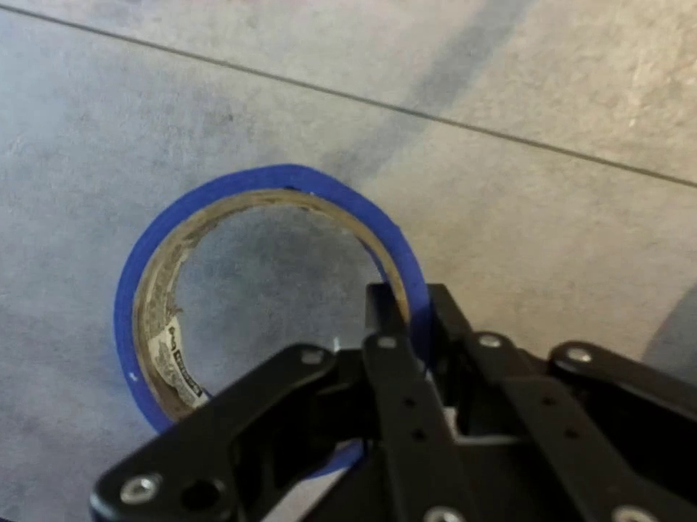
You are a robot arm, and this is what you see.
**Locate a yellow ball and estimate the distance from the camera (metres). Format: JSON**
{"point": null, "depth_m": null}

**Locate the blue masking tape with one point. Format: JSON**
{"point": [271, 177]}

